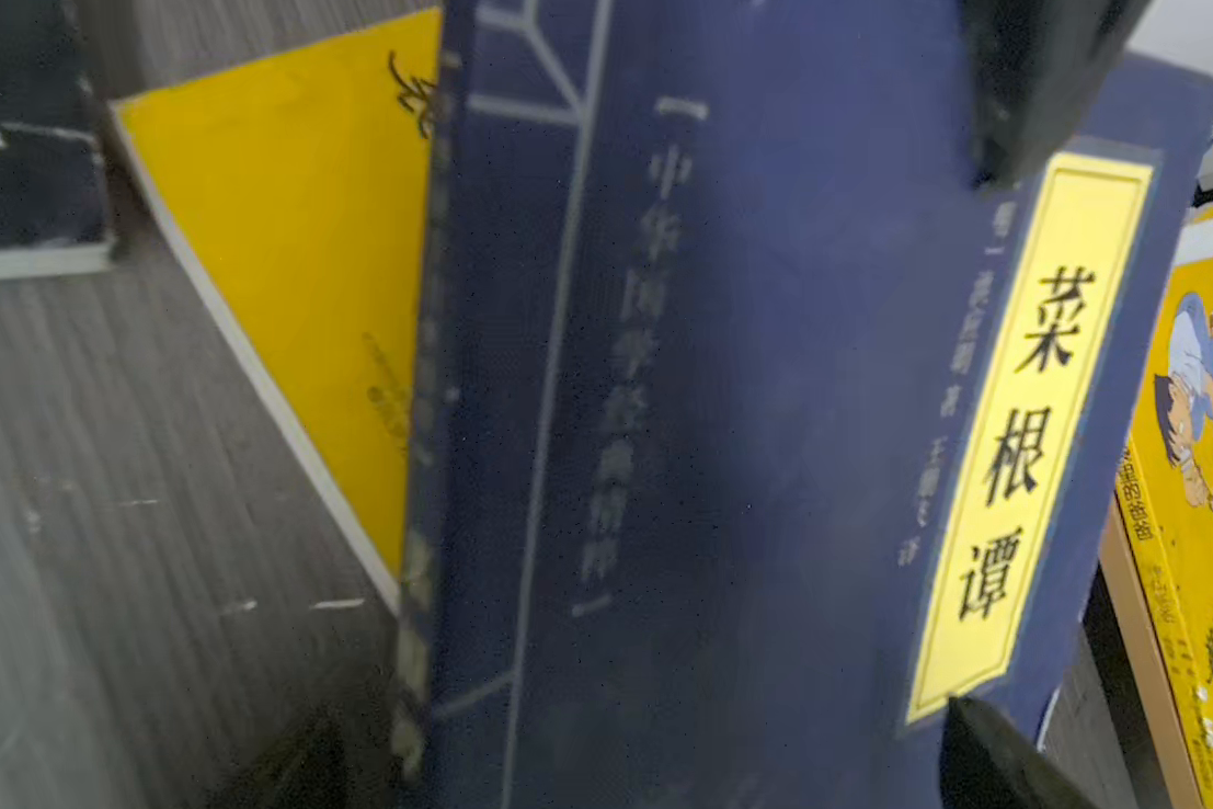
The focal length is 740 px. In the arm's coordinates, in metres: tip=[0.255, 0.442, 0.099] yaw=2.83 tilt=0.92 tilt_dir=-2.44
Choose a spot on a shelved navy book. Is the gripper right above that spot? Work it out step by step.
Shelved navy book: pixel (778, 367)
Spot straight below the gripper: (424, 657)
Gap right in the picture ≈ -0.005 m, after correcting for the viewing angle (in raw pixels, the point is right of the landing spot)
Gap up in the picture ≈ 0.038 m
Picture right, in the arm's axes = (cos(yaw), sin(yaw)) = (cos(2.83), sin(2.83)) = (-0.952, 0.307)
Picture up, in the arm's axes = (-sin(yaw), cos(yaw)) = (-0.307, -0.952)
Move = gap right × picture right + gap up × picture up = -0.005 × (-0.952, 0.307) + 0.038 × (-0.307, -0.952) = (-0.007, -0.038) m
Target = tip + move = (0.255, 0.442) + (-0.007, -0.038) = (0.248, 0.404) m
Distance to move = √((-0.007)² + (-0.038)²) = 0.039 m
Lined up (within 0.02 m)? 0.039 ≥ 0.02, so no
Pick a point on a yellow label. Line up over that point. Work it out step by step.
Yellow label: pixel (1093, 193)
Spot straight below the gripper: (424, 657)
Gap right in the picture ≈ 0.055 m
Gap up in the picture ≈ 0.069 m
Picture right, in the arm's axes = (cos(yaw), sin(yaw)) = (cos(2.83), sin(2.83)) = (-0.952, 0.307)
Picture up, in the arm's axes = (-sin(yaw), cos(yaw)) = (-0.307, -0.952)
Move = gap right × picture right + gap up × picture up = 0.055 × (-0.952, 0.307) + 0.069 × (-0.307, -0.952) = (-0.074, -0.049) m
Target = tip + move = (0.255, 0.442) + (-0.074, -0.049) = (0.181, 0.393) m
Distance to move = √((-0.074)² + (-0.049)²) = 0.089 m
Lined up to begin with (within 0.02 m)? 0.089 ≥ 0.02, so no
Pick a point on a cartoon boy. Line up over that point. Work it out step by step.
Cartoon boy: pixel (1188, 390)
Spot straight below the gripper: (424, 657)
Gap right in the picture ≈ 0.312 m
Gap up in the picture ≈ 0.077 m
Picture right, in the arm's axes = (cos(yaw), sin(yaw)) = (cos(2.83), sin(2.83)) = (-0.952, 0.307)
Picture up, in the arm's axes = (-sin(yaw), cos(yaw)) = (-0.307, -0.952)
Move = gap right × picture right + gap up × picture up = 0.312 × (-0.952, 0.307) + 0.077 × (-0.307, -0.952) = (-0.321, 0.022) m
Target = tip + move = (0.255, 0.442) + (-0.321, 0.022) = (-0.066, 0.464) m
Distance to move = √((-0.321)² + 0.022²) = 0.322 m
Lined up to begin with (within 0.02 m)? 0.322 ≥ 0.02, so no
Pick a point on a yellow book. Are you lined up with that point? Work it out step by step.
Yellow book: pixel (1202, 509)
Spot straight below the gripper: (424, 657)
Gap right in the picture ≈ 0.318 m
Gap up in the picture ≈ 0.032 m
Picture right, in the arm's axes = (cos(yaw), sin(yaw)) = (cos(2.83), sin(2.83)) = (-0.952, 0.307)
Picture up, in the arm's axes = (-sin(yaw), cos(yaw)) = (-0.307, -0.952)
Move = gap right × picture right + gap up × picture up = 0.318 × (-0.952, 0.307) + 0.032 × (-0.307, -0.952) = (-0.313, 0.067) m
Target = tip + move = (0.255, 0.442) + (-0.313, 0.067) = (-0.058, 0.509) m
Distance to move = √((-0.313)² + 0.067²) = 0.320 m
Lined up (within 0.02 m)? 0.320 ≥ 0.02, so no
